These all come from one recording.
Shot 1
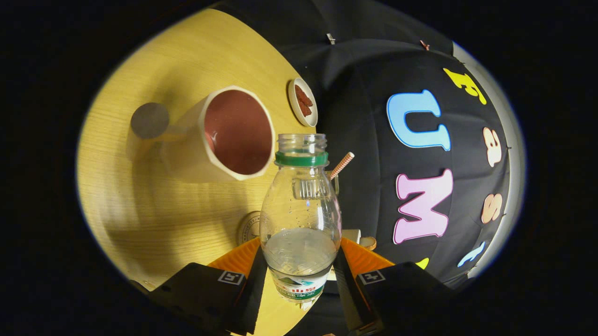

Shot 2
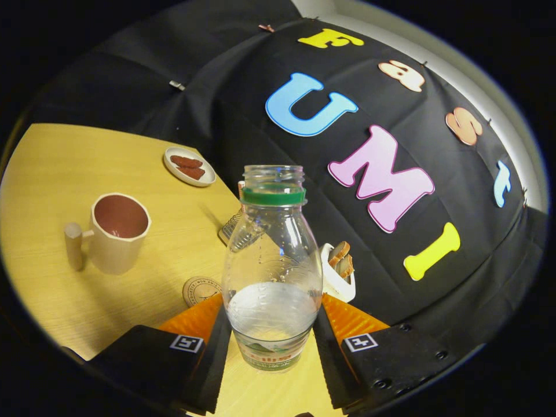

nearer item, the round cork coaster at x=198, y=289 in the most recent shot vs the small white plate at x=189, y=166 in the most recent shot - The round cork coaster
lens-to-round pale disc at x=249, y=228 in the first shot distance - 0.249 m
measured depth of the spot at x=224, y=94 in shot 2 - 0.683 m
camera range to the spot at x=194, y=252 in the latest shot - 0.356 m
